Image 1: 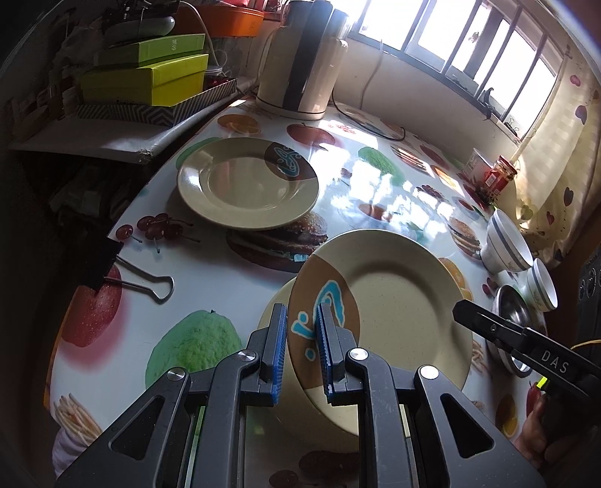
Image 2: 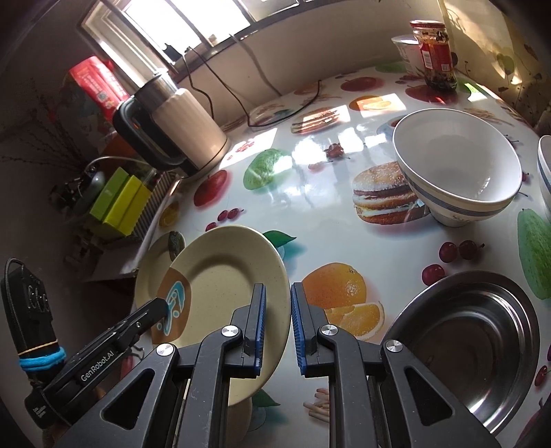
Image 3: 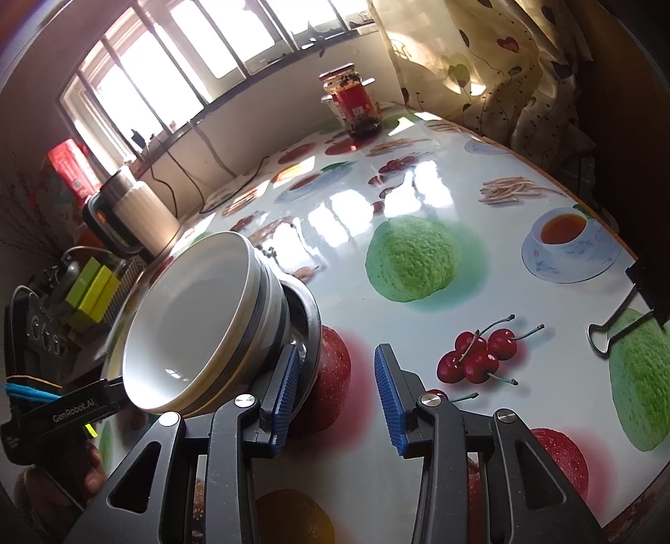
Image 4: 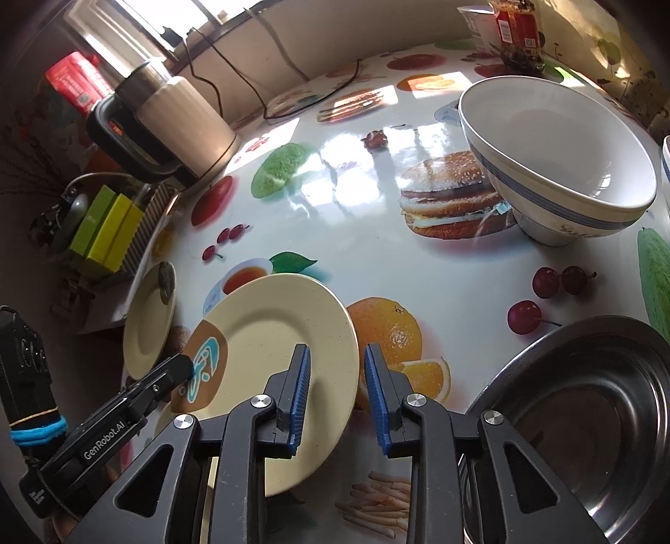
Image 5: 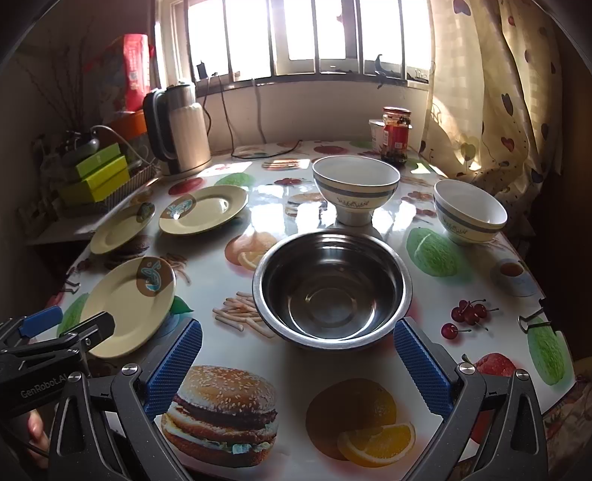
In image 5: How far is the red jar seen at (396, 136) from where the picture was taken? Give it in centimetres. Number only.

44.0

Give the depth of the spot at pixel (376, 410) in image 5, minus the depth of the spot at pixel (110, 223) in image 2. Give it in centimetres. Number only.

-27.2

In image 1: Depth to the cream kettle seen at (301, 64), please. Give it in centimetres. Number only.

24.7

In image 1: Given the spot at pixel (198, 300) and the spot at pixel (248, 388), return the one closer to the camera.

spot at pixel (248, 388)

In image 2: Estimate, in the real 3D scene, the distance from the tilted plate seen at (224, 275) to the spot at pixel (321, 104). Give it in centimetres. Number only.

37.1

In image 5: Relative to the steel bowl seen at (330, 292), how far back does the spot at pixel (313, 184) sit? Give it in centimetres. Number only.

19.4

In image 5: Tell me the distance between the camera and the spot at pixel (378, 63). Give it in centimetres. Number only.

57.1

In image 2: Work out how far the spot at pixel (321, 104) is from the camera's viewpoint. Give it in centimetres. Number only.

35.5

